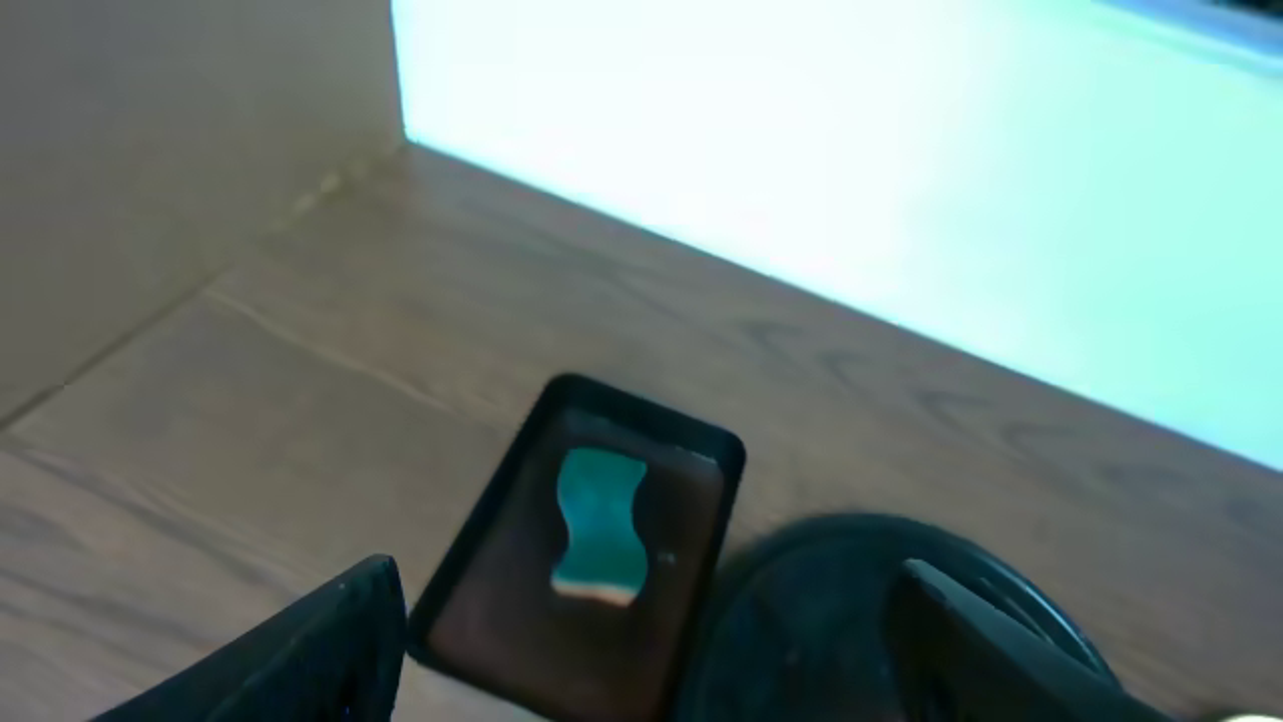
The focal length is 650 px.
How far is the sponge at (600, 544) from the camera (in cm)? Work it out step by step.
Real span ≈ 11.7 cm
Edges: (598, 595), (604, 451)
Span in pixels = √((604 - 598)² + (595 - 451)²) = 144 px
Depth = focal length × real span / span in pixels = 650 × 11.7 / 144 = 52.8 cm
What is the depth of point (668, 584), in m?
0.512
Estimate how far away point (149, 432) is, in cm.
52.6
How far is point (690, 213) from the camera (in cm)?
76.5
